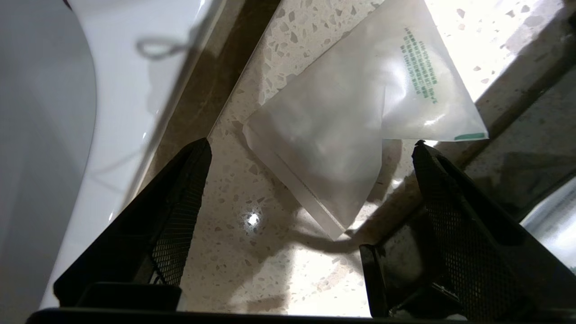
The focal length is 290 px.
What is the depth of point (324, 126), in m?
0.132
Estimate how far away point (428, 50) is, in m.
0.111
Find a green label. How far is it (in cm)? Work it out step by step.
Position in the image: (416, 57)
Endpoints: (405, 27), (431, 102)
Apparent span = √((431 − 405)² + (102 − 27)²) = 79 px
Physical span ≈ 3.1 cm
Depth = focal length × physical span / apparent span = 290 × 3.1 / 79 = 11.4 cm
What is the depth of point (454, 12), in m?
0.118
